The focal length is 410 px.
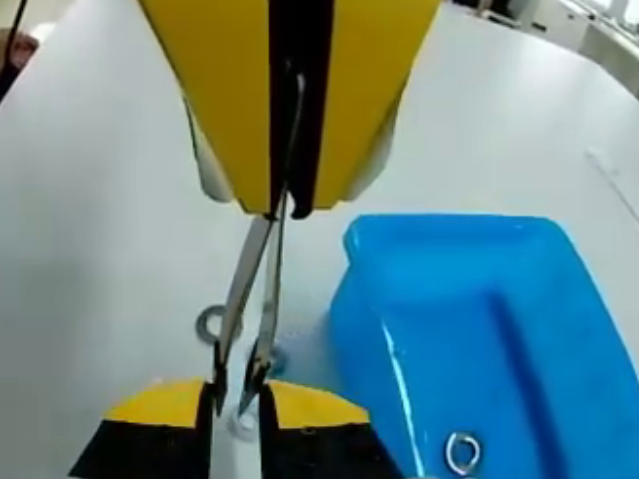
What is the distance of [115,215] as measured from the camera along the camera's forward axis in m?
0.189

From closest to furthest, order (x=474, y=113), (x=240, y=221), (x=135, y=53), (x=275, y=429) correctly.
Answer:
(x=275, y=429) < (x=240, y=221) < (x=135, y=53) < (x=474, y=113)

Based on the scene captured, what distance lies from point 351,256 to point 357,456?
0.077 metres

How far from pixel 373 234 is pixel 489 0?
7.332 feet

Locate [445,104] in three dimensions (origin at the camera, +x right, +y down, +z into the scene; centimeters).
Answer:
(12.3, -12.3, 36.4)

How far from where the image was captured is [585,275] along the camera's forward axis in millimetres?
167

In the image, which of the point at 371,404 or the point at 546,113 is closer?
the point at 371,404

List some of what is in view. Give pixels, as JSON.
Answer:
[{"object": "tweezers", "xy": [242, 275]}]

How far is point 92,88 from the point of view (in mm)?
257

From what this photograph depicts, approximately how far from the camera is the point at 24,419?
4.48 inches

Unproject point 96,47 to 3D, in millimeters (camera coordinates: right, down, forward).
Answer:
(-195, -171, 300)

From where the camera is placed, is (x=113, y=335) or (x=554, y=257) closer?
(x=113, y=335)

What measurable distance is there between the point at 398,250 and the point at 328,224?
6.4cm

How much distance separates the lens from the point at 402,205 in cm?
25.0

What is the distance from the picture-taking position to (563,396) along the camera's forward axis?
0.543 ft

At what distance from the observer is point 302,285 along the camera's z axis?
192 millimetres

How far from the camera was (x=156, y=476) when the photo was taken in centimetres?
6.4

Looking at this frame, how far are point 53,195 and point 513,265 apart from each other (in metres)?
0.244
